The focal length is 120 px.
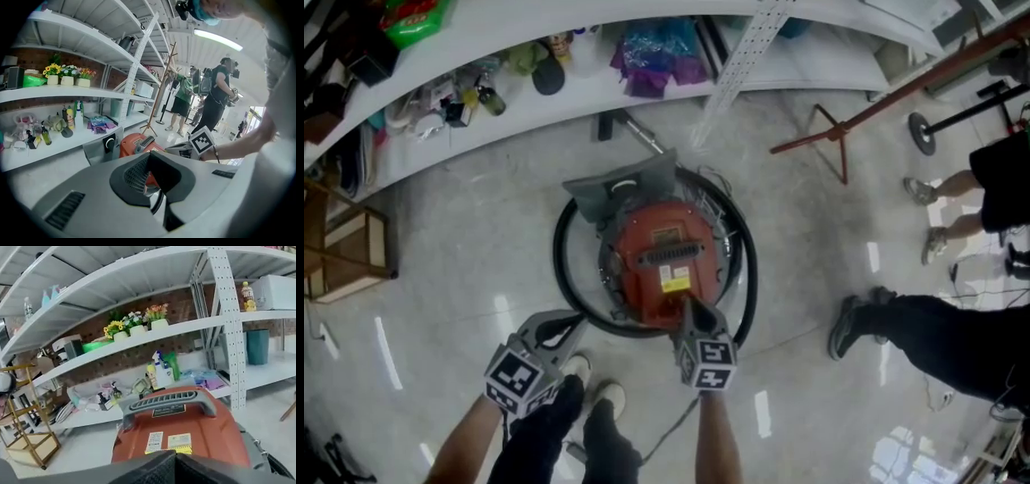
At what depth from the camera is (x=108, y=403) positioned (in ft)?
3.106

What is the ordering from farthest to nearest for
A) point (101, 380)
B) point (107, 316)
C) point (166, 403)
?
point (101, 380)
point (107, 316)
point (166, 403)

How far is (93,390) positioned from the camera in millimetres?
1550

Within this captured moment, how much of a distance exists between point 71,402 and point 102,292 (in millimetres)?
1042

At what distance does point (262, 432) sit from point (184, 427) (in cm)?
65.0

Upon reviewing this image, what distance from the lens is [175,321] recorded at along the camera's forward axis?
4.153 feet

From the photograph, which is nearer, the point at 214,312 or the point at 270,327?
the point at 214,312

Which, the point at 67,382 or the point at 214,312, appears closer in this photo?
the point at 214,312

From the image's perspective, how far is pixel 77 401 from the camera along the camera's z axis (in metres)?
1.153

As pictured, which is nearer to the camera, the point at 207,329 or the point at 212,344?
the point at 207,329

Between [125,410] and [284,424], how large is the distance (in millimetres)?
833

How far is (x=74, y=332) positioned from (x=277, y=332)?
239.7 centimetres

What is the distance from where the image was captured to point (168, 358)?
107.2 centimetres

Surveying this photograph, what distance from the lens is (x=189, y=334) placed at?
49.72 inches

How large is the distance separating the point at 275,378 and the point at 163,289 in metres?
1.196

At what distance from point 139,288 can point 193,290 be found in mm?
495

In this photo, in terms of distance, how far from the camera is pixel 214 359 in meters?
1.172

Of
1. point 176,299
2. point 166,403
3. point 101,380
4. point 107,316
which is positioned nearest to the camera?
point 166,403

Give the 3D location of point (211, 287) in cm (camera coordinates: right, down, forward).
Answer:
(58.3, -81.3, 109.6)

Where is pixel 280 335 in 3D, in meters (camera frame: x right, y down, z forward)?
(1.541, -0.463, 1.007)

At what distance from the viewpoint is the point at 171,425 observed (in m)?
0.167

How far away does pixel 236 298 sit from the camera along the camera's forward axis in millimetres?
549

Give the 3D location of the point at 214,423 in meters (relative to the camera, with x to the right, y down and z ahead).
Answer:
(0.090, 0.078, 0.142)
